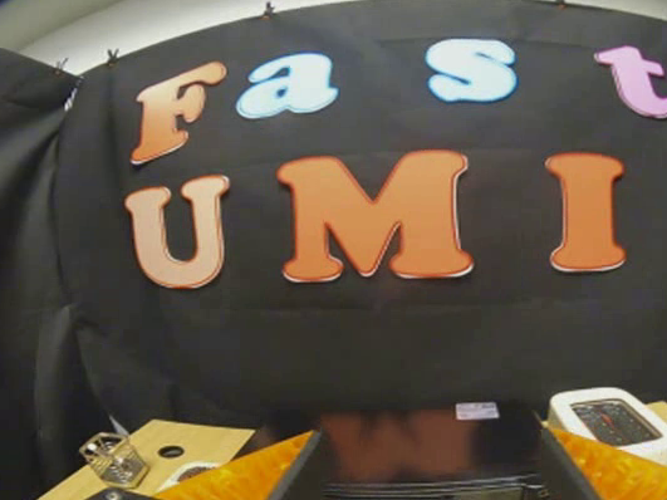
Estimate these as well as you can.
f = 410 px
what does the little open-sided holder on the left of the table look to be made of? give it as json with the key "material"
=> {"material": "metal"}
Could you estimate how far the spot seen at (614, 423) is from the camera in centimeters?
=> around 37.9 cm
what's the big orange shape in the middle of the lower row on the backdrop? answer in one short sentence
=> it's a cut-out letter m.
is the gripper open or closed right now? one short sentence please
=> the gripper is open, with its two fingers spread well apart.
